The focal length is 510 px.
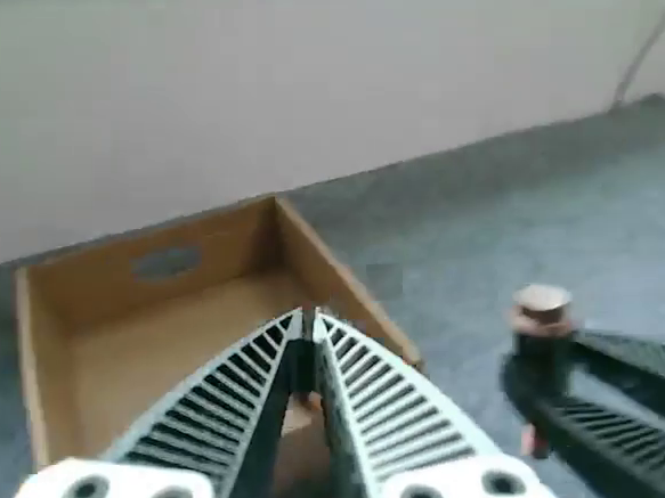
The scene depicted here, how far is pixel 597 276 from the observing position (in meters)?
0.406

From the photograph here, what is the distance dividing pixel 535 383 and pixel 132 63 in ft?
1.187

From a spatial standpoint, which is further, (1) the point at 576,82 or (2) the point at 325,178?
(1) the point at 576,82

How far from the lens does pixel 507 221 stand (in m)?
0.468

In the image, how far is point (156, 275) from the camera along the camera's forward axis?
382 mm

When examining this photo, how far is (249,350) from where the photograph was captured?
0.115 m

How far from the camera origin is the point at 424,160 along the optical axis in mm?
562

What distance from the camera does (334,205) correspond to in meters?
0.493

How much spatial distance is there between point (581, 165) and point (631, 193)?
2.43 inches

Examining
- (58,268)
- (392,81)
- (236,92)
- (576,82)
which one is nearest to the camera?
(58,268)

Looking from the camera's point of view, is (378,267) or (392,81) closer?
(378,267)

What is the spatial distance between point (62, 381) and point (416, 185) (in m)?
0.357

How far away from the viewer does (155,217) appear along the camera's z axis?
475 mm

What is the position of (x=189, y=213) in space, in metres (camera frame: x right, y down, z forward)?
(-0.135, -0.033, 0.486)

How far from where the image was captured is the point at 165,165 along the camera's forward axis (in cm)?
44.8

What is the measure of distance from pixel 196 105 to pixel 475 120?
299 millimetres

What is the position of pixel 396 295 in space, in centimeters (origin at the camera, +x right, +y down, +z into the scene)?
(4.9, 3.6, 39.3)

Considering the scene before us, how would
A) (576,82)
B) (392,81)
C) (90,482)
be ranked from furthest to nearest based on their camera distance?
(576,82) → (392,81) → (90,482)

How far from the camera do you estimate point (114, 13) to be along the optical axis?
365mm

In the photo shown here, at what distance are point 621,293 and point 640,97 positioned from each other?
378 millimetres

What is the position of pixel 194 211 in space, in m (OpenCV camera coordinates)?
(-0.131, -0.036, 0.487)

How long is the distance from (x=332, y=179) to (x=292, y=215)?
18.2cm

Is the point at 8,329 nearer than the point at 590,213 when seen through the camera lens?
Yes
